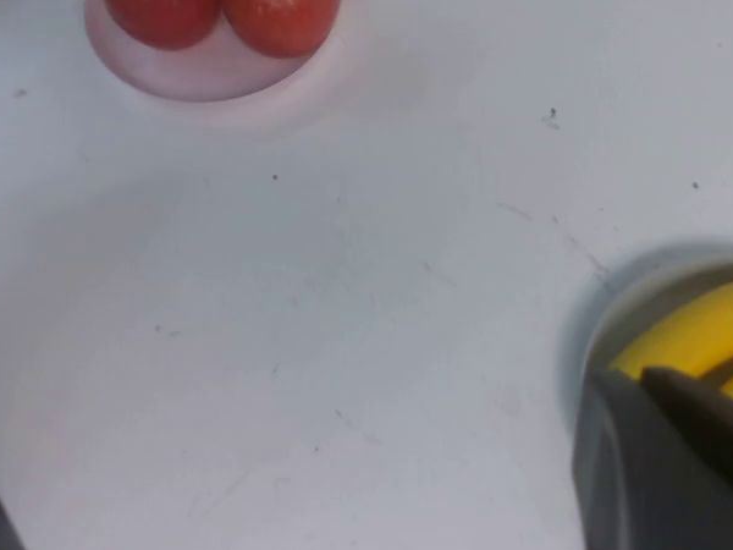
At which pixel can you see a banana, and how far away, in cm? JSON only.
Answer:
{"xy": [695, 334], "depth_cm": 41.4}

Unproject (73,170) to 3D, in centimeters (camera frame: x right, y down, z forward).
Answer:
(-20.3, -7.2, 51.6)

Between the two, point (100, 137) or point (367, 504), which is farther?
point (100, 137)

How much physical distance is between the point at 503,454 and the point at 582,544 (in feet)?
0.206

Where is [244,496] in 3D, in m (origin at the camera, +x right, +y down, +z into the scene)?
(-0.070, 0.129, 0.428)

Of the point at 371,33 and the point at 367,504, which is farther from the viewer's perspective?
the point at 371,33

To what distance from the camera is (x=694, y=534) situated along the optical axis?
0.231ft

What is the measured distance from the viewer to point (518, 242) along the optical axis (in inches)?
18.97

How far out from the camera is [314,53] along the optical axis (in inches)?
20.12

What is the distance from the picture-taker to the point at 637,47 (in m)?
0.533

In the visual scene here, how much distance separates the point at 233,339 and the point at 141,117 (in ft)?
0.599

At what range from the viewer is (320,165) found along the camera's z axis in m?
0.509

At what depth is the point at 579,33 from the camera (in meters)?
0.539

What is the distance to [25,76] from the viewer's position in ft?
1.797

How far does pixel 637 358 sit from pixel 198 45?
0.363 meters

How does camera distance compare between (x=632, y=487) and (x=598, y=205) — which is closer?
(x=632, y=487)

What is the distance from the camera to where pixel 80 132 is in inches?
20.76

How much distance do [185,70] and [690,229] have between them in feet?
1.191
